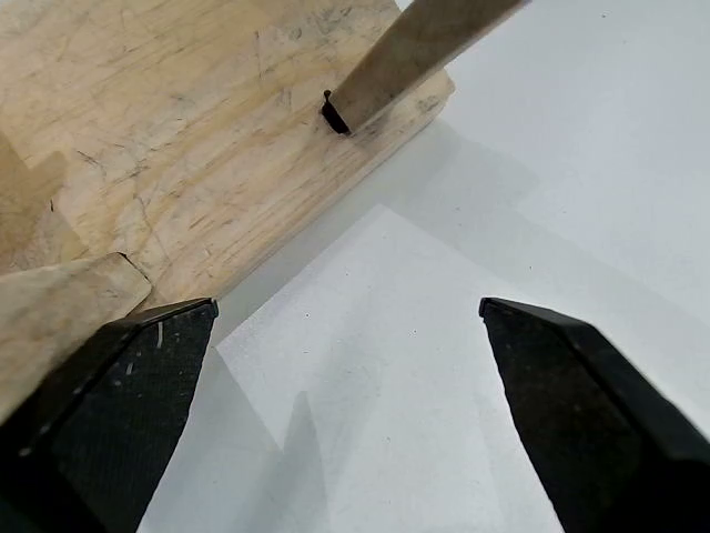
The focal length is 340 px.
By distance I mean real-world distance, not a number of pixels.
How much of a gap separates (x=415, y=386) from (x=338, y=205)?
0.096 meters

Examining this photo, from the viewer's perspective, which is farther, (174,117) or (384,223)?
(384,223)

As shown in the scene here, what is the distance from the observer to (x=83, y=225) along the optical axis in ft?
0.374

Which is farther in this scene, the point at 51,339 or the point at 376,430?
the point at 376,430

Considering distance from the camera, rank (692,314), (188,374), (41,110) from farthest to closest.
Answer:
(692,314) → (41,110) → (188,374)

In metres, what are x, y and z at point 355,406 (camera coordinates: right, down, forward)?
(0.002, 0.051, 0.143)

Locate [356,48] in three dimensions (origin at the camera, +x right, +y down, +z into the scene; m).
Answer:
(0.003, -0.108, 0.153)

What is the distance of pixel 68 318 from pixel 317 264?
0.332 feet

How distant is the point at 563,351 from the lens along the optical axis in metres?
0.066

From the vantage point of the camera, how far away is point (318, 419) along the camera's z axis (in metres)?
0.141

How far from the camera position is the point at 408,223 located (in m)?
0.172

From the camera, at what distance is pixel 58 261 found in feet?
0.381

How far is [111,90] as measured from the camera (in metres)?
0.121

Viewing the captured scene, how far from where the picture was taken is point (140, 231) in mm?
118

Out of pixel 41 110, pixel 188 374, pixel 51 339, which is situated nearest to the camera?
pixel 51 339

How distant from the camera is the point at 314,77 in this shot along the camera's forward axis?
0.467 ft

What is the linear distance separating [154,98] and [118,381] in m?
0.110

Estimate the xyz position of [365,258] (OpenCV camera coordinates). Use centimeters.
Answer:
(0.7, -1.4, 16.5)

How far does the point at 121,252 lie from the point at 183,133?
4.8 cm

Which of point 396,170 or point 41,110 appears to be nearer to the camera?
point 41,110

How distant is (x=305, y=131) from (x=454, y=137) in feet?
0.309

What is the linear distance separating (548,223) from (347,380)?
0.423 ft

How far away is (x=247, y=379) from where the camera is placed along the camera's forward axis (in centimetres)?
14.5
